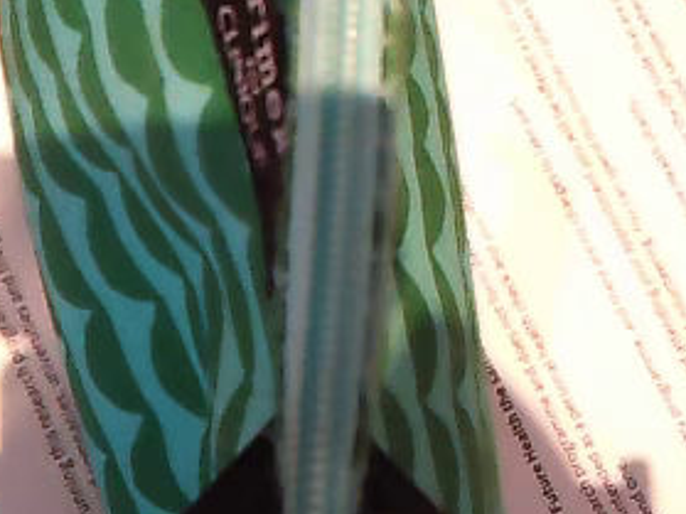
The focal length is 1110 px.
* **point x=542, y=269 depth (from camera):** 25.0 centimeters
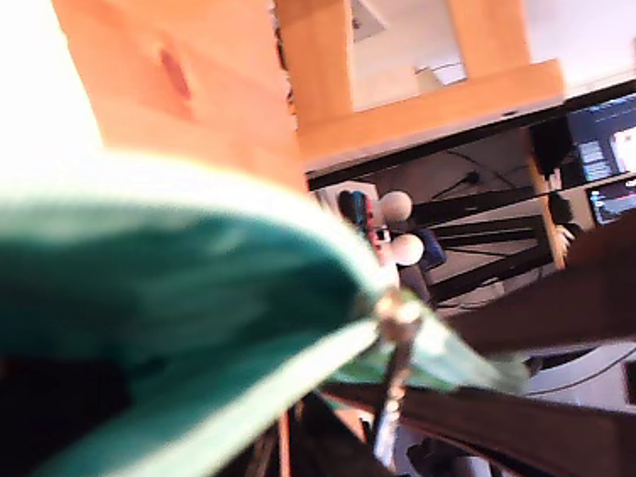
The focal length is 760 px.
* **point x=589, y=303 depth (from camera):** 16.5 centimeters
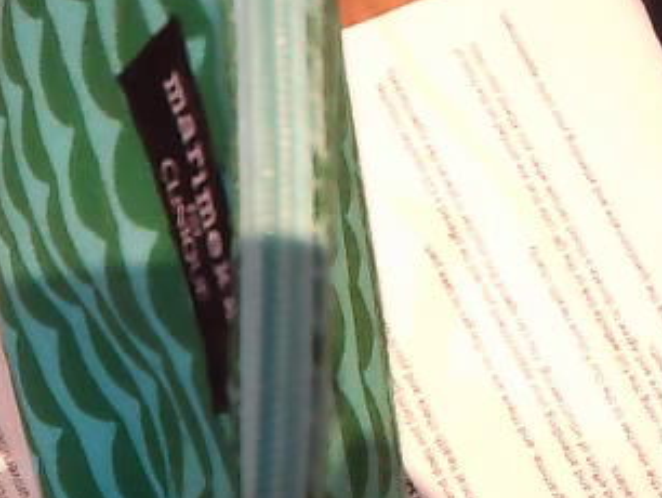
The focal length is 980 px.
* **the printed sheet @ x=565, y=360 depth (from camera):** 25.9 centimeters
